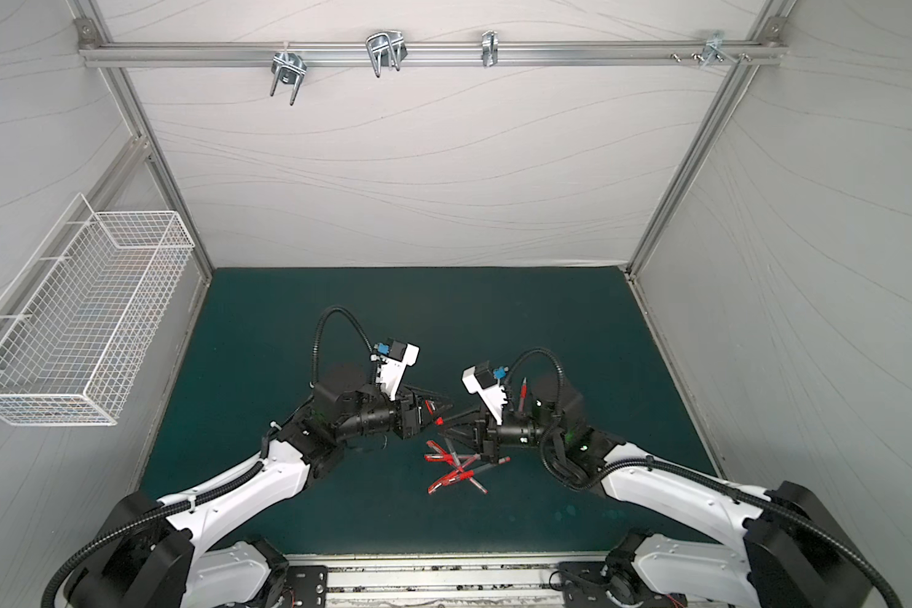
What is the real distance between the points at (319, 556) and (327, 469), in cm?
27.7
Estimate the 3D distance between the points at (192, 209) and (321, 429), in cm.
74.6
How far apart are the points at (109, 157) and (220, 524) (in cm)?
75.7
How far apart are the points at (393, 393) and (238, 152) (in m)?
0.675
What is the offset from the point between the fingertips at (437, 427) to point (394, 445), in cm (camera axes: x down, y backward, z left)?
1.7, 4.1, 7.1
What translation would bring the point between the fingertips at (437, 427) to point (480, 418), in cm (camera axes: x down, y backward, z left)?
-2.7, 4.8, -6.4
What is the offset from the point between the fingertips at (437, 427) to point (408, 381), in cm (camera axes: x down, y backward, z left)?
-8.6, 5.5, 4.9
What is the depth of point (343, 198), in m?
1.092
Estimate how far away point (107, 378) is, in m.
0.590
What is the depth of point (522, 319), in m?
1.151
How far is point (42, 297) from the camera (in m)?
0.658
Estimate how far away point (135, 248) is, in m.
0.826
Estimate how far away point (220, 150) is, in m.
0.990
